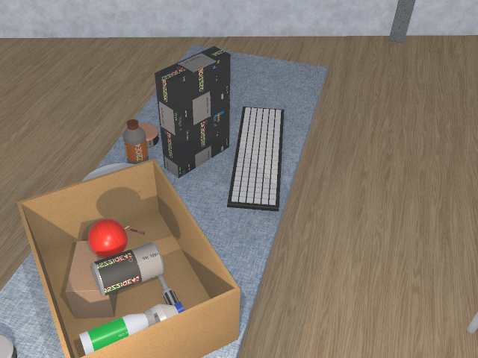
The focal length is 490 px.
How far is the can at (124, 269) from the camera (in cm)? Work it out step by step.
True size ~ 12.3 cm
Endpoints: (96, 280), (160, 257)
Size in pixels = sqrt((160 - 96)**2 + (280 - 257)**2) = 68 px
Depth = focal length * true size / size in pixels = 490 * 12.3 / 68 = 88.6 cm
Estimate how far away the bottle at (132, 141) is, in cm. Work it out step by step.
True size ~ 5.7 cm
Endpoints: (124, 143), (145, 139)
Size in pixels = sqrt((145 - 124)**2 + (143 - 139)**2) = 21 px
Depth = focal length * true size / size in pixels = 490 * 5.7 / 21 = 133.0 cm
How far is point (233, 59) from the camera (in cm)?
179.5
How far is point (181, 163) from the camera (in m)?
1.292
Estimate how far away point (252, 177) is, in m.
1.301
